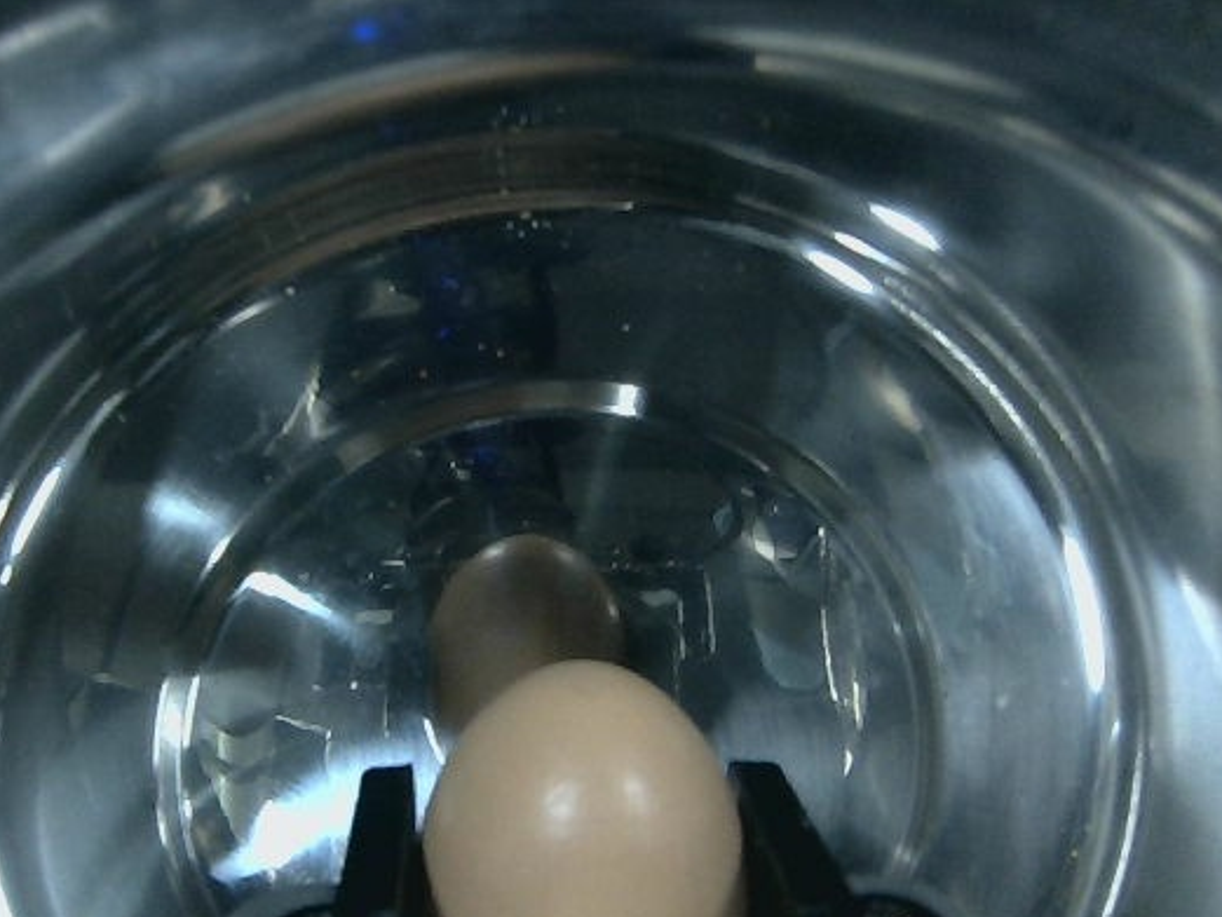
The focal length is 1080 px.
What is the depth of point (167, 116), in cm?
10.4
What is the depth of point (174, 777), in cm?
18.0
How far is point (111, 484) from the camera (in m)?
0.16
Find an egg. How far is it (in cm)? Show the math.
Location: (580, 838)
Edge pixels: (423, 832), (740, 832)
Apparent size = 740 - 423 = 317 px
Actual size ≈ 4.0 cm
Depth = focal length * actual size / apparent size = 1080 * 4.0 / 317 = 13.6 cm
